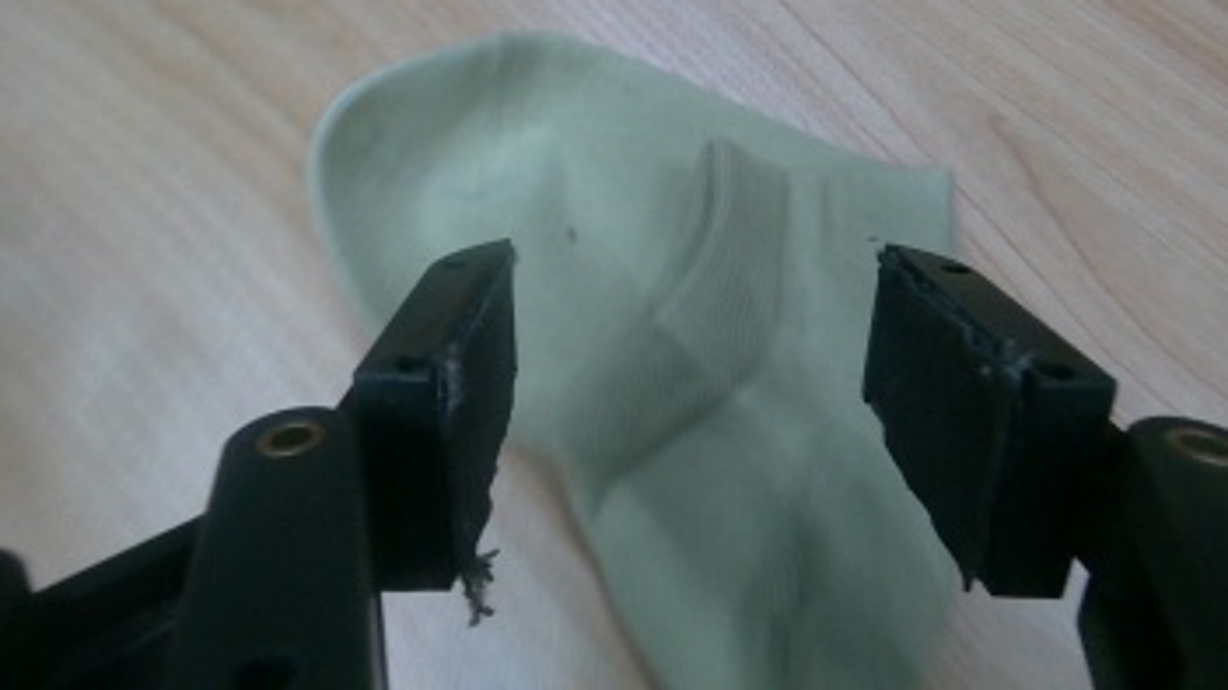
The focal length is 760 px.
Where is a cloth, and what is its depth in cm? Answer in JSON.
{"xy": [697, 225], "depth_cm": 12.9}
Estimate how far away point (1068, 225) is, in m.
0.147
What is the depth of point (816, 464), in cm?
11.8
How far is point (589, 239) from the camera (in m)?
0.138
